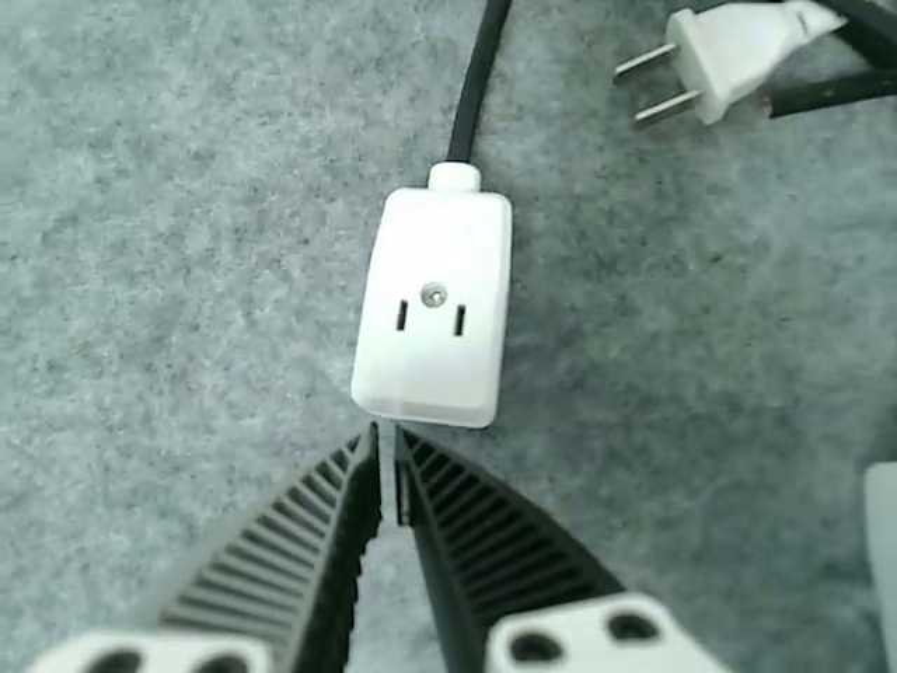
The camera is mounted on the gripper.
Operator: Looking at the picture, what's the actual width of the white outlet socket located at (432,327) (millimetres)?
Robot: 30
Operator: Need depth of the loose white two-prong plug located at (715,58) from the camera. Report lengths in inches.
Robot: 5.3
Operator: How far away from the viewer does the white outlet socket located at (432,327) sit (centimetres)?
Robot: 12.8
